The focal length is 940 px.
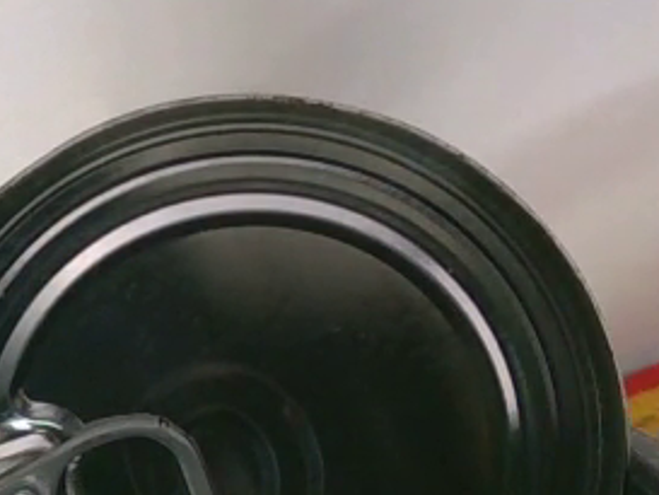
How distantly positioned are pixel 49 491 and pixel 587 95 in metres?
0.237

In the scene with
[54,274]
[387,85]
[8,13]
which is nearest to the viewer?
[54,274]

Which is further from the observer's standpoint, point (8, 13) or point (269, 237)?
point (8, 13)

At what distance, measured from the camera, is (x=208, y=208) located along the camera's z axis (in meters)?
0.107

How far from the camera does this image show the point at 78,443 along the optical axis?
0.104 m

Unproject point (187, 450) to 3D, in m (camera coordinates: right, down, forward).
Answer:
(-0.017, 0.023, 0.107)

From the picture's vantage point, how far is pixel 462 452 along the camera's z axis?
0.110 meters

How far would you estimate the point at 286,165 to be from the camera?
107 mm

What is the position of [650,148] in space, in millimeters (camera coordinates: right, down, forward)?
(101, -31, 305)

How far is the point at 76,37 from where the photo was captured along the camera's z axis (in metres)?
0.263

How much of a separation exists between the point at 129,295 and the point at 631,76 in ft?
0.767

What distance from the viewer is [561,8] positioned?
294mm

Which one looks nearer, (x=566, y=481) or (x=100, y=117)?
(x=566, y=481)

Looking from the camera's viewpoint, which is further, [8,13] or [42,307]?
[8,13]

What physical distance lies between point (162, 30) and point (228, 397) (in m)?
0.181

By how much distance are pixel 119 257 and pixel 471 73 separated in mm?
202

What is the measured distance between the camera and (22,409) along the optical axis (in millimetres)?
106

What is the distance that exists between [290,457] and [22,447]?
31mm

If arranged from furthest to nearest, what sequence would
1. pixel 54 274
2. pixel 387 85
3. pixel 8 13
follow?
pixel 387 85 → pixel 8 13 → pixel 54 274

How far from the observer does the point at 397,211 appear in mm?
107

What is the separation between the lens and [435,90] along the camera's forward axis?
287mm

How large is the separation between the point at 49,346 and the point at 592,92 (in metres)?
0.231

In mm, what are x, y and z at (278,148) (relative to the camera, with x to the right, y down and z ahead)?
(-6, -11, 107)
